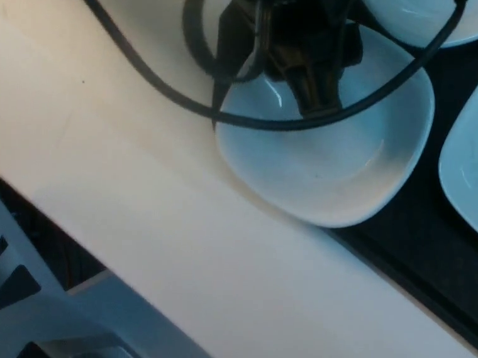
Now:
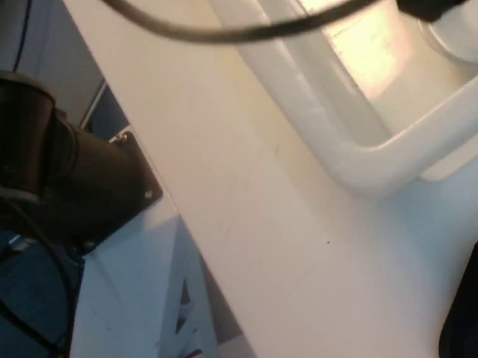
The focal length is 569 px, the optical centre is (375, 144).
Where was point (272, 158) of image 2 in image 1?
[3, 20]
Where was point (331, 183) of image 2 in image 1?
[70, 24]
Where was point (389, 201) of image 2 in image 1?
[134, 22]
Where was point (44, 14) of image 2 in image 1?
out of view
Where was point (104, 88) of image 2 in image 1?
out of view
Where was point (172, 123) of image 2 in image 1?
out of view
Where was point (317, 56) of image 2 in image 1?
out of view
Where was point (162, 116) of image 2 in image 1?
out of view
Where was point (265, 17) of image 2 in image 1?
out of view
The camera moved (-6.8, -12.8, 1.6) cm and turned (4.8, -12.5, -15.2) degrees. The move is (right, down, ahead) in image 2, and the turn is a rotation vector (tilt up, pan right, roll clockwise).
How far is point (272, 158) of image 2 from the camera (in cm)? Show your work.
In image 1: (3, 20)
Lens distortion: small
Without the rotation = (3, 20) rotated by (-4.8, 12.5, 15.2) degrees = (197, 12)
Parallax in y = 12 - 158 = -146 px
Pixels from centre = 12 - 144 = -132 px
Depth = (focal length * move down - pixels from centre * move ahead) / parallax = (569 * (-12.8) - (-132) * 1.6) / (-146) = (-7283.2 - (-211.2)) / (-146) = -7072 / (-146) = 48.4 cm
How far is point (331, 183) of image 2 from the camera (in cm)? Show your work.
In image 1: (70, 24)
Lens distortion: small
Without the rotation = (70, 24) rotated by (-4.8, 12.5, 15.2) degrees = (249, 27)
Parallax in y = 27 - 183 = -156 px
Pixels from centre = 27 - 144 = -117 px
Depth = (focal length * move down - pixels from centre * move ahead) / parallax = (569 * (-12.8) - (-117) * 1.6) / (-156) = (-7283.2 - (-187.2)) / (-156) = -7096 / (-156) = 45.5 cm
